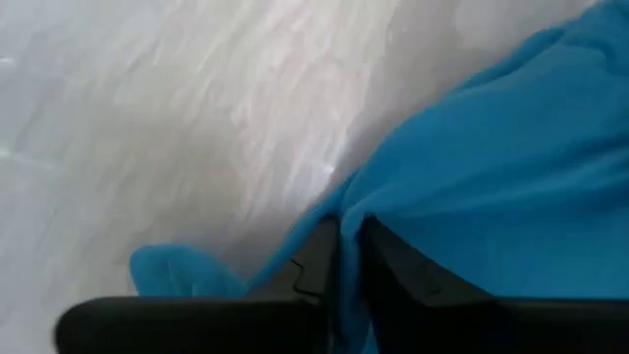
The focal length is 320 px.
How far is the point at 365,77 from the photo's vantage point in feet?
0.373

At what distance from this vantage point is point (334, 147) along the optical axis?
0.112 metres

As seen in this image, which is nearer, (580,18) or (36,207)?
(36,207)

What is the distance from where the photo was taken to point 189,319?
3.5 cm

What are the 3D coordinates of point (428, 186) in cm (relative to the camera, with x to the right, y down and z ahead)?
(4.0, 0.3, 11.2)

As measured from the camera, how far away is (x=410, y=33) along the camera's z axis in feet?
0.382

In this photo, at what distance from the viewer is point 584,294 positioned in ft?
0.403

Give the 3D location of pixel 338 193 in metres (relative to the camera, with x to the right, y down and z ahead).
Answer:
(0.008, 0.005, 0.111)

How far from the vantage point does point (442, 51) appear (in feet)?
0.390

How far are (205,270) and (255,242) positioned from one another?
0.062 ft

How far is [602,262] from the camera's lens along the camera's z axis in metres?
0.125

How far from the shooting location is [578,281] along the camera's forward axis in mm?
122

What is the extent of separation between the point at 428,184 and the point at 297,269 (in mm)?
64

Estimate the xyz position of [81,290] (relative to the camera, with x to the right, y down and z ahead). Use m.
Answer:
(-0.072, 0.035, 0.097)

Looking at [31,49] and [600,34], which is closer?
[31,49]

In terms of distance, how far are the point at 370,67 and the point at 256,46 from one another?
0.133ft

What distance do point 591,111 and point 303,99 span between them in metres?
0.116

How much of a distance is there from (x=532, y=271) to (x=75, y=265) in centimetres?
15.8

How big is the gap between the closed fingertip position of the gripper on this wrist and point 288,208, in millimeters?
22

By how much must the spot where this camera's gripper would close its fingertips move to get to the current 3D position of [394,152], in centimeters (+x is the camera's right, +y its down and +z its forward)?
(1.7, -2.7, 0.2)

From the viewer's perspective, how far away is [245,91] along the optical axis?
0.106 meters

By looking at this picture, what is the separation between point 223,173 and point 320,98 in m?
0.042

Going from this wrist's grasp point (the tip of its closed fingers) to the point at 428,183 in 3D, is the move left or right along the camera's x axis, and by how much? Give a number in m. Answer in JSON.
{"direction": "right", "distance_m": 0.029}
